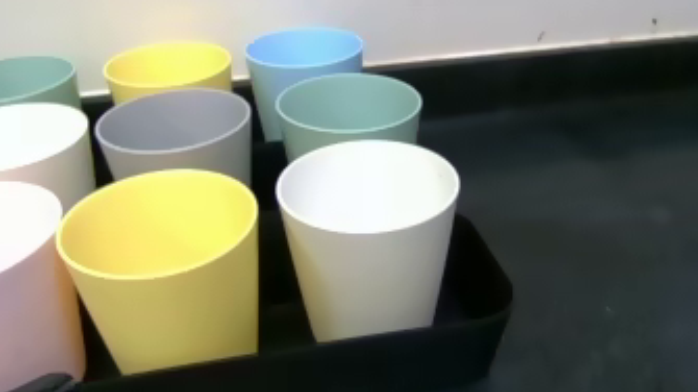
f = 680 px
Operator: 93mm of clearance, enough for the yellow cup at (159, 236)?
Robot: yep
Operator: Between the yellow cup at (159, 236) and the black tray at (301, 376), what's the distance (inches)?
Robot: roughly 3.3in
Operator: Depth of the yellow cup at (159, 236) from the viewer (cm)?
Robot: 28.6cm, roughly.
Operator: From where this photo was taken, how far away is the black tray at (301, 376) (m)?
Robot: About 0.266m.
